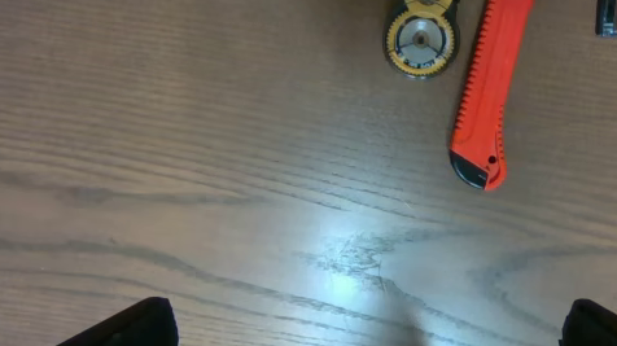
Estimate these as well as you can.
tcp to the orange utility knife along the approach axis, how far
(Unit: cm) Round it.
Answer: 17 cm
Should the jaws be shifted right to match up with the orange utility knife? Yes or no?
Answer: yes
